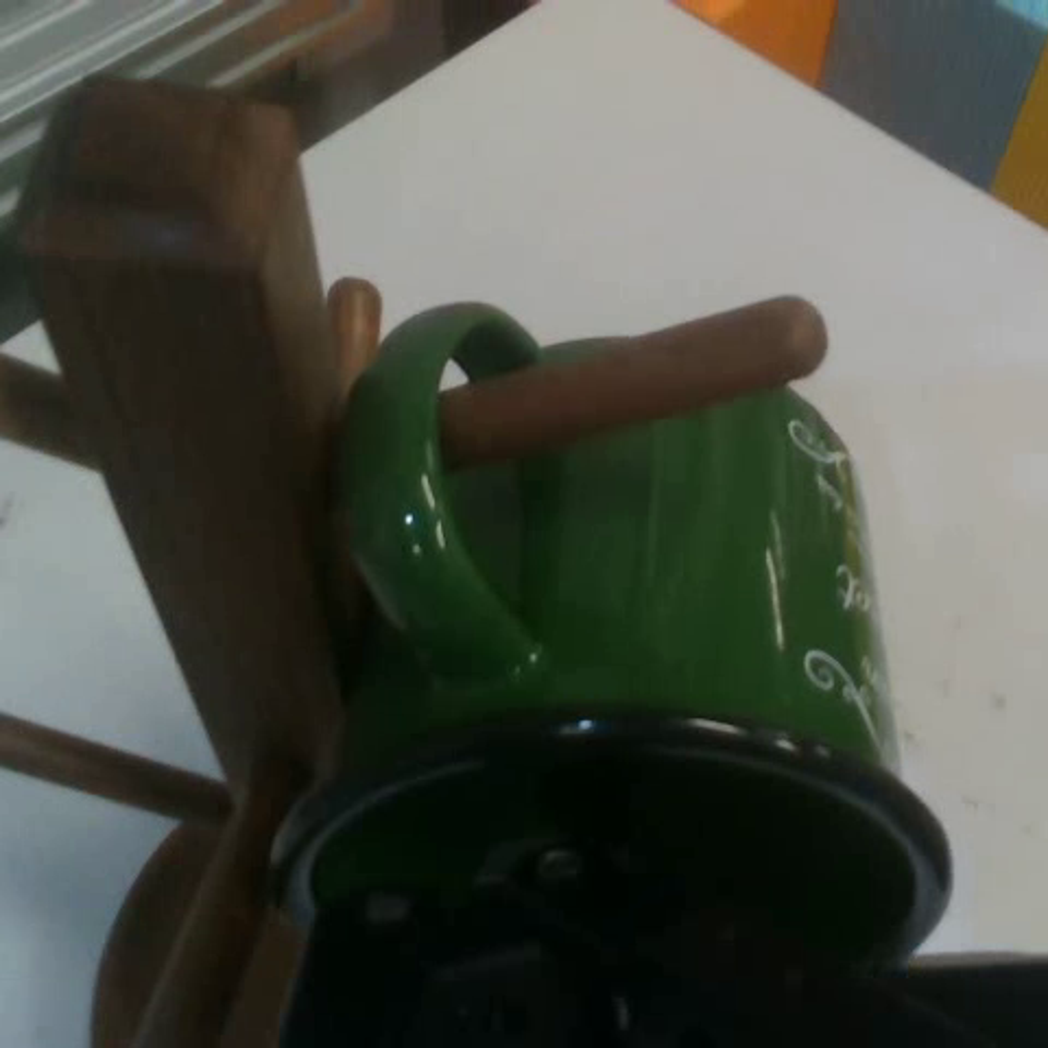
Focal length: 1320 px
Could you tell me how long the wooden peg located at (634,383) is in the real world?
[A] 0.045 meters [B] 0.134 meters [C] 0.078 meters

A

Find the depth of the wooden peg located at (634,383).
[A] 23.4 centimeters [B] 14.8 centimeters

B

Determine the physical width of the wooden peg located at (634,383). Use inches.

0.4 inches

